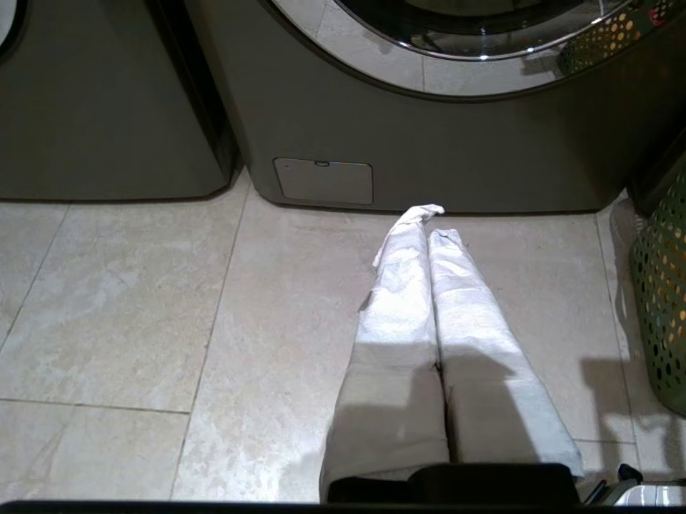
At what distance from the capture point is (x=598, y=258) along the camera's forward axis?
0.79 meters

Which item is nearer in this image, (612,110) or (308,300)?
(612,110)

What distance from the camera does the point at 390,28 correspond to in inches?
20.52

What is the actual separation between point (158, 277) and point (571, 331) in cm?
70.7

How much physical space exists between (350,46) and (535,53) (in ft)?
0.71

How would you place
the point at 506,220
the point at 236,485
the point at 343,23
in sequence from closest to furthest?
the point at 343,23
the point at 236,485
the point at 506,220

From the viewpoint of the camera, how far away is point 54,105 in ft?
2.24

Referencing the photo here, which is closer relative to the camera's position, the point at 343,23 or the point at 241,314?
the point at 343,23

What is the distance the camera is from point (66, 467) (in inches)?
27.10

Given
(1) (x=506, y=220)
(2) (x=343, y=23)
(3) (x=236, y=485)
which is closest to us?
(2) (x=343, y=23)

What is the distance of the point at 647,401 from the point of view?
662 millimetres

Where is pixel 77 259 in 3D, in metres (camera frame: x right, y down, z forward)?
(-0.468, 0.005, 0.854)

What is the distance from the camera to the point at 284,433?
68.7cm

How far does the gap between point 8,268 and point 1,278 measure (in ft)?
0.07

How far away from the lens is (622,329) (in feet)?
2.37

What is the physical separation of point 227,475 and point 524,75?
670 millimetres

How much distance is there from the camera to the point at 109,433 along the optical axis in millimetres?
707

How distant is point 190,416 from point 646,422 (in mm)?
686

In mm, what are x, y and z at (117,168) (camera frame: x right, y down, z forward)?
(-376, -149, 804)

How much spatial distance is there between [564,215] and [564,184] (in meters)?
0.11

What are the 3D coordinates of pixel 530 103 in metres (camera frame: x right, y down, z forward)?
(0.251, -0.206, 0.601)

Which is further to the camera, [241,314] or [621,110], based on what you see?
[241,314]

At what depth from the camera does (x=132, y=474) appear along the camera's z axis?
676 mm
